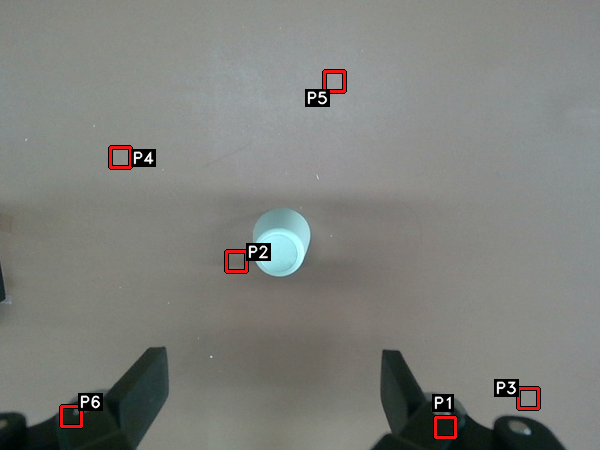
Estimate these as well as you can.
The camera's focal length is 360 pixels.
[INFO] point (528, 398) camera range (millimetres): 544
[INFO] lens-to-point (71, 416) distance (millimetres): 103
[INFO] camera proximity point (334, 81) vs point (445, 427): point (445, 427)
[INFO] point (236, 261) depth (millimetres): 490
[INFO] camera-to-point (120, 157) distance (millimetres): 458
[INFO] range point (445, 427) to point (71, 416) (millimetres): 105
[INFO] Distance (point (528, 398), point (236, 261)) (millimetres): 484
